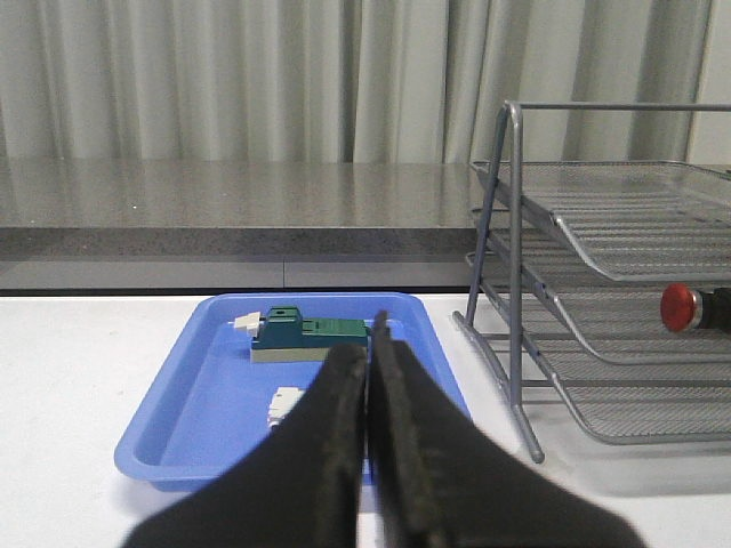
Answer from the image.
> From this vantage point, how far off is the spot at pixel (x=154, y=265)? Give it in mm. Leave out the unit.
742
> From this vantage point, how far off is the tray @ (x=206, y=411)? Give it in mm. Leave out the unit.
489
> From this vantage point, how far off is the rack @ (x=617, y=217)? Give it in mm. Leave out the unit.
547
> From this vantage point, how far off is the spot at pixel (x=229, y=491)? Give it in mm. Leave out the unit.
65
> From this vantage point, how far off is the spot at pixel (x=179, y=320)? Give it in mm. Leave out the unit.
673
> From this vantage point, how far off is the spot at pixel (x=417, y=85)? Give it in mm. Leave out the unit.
1235
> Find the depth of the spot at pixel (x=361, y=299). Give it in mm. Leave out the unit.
683
